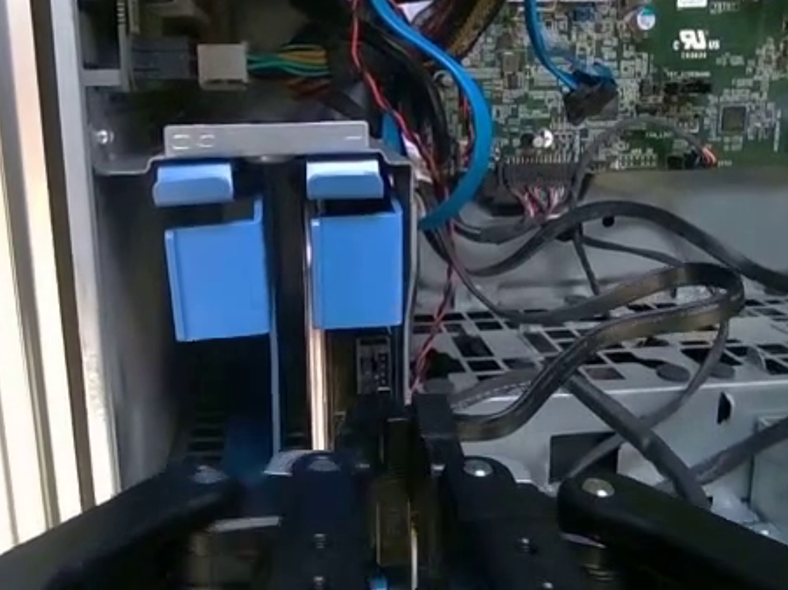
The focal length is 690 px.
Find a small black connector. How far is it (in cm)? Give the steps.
Pixel: (592, 97)
Edge pixels: (566, 109), (617, 86)
Apparent span = sqrt((617 - 566)^2 + (109 - 86)^2) = 56 px
Actual span: about 2.4 cm
Depth = focal length * actual span / apparent span = 690 * 2.4 / 56 = 29.6 cm
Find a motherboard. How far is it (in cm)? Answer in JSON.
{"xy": [757, 48], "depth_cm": 29.2}
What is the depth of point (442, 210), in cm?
20.2
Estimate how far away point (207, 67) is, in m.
0.196
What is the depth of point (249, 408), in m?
0.249
